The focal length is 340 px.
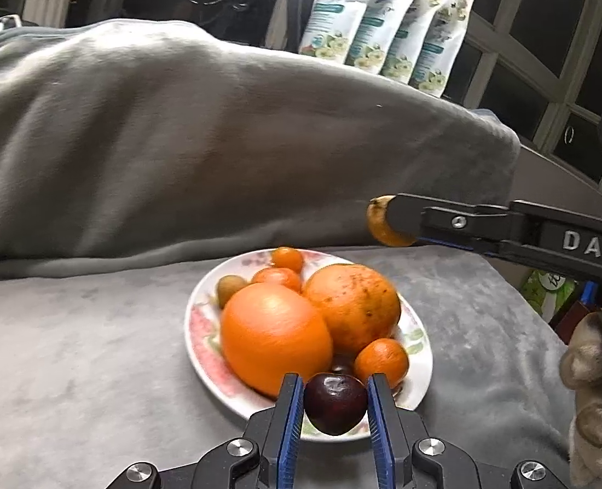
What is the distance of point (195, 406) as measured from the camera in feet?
0.611

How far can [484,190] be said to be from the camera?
42.5 centimetres

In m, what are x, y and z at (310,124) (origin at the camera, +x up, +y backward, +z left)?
(0.109, -0.291, -0.007)

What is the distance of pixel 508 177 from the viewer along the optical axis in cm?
43.1

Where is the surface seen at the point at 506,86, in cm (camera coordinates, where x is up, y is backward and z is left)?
(80.7, -127.0, -94.2)

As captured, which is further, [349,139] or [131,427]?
[349,139]

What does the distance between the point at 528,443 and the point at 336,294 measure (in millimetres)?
199

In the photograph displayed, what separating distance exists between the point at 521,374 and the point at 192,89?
38.4 centimetres

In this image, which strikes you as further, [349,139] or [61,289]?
[349,139]

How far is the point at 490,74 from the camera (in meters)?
1.169

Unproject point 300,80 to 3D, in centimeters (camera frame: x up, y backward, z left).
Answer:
(14.2, -26.5, 0.4)

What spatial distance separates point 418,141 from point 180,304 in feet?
0.952

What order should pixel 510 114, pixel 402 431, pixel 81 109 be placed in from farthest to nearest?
1. pixel 510 114
2. pixel 81 109
3. pixel 402 431

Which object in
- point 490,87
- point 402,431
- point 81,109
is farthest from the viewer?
point 490,87

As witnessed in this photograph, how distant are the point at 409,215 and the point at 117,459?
0.675 ft

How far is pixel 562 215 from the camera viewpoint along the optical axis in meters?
0.081

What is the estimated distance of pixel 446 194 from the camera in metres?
0.406

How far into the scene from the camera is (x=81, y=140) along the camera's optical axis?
0.213 metres

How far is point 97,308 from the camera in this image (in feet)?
0.759

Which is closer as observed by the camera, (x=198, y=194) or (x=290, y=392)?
(x=290, y=392)

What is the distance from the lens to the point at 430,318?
30.8 centimetres

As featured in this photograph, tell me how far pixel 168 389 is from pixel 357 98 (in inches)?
11.28

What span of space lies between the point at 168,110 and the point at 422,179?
0.286 metres
